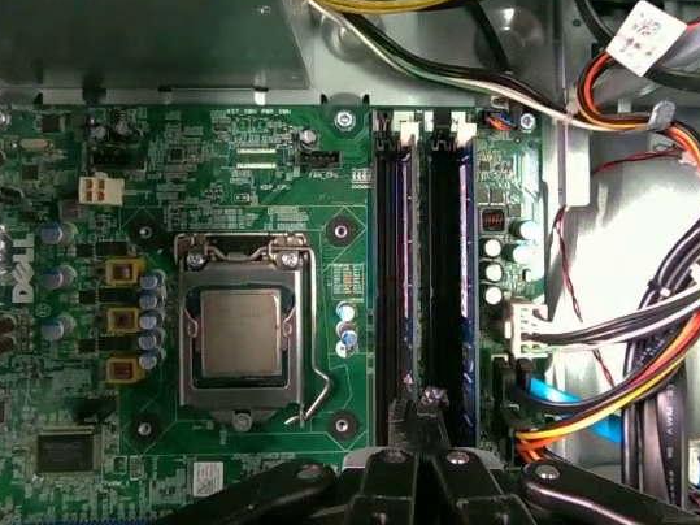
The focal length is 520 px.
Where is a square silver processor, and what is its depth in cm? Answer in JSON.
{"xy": [239, 317], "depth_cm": 19.3}
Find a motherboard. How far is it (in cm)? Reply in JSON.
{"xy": [213, 287], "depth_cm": 19.4}
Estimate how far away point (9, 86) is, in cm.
20.3
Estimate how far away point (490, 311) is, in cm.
19.7
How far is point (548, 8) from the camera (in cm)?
21.9
